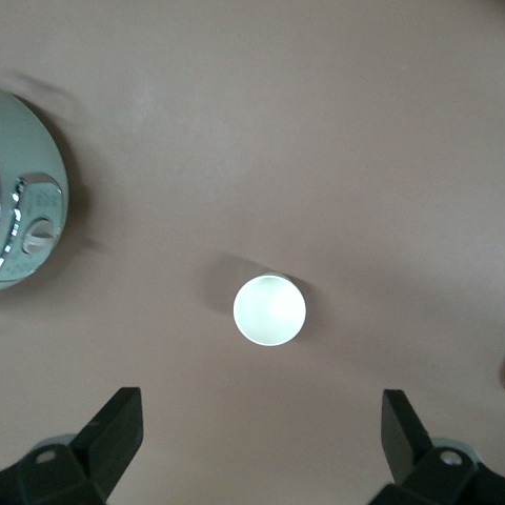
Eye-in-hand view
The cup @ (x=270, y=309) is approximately 7.8 centimeters in width.
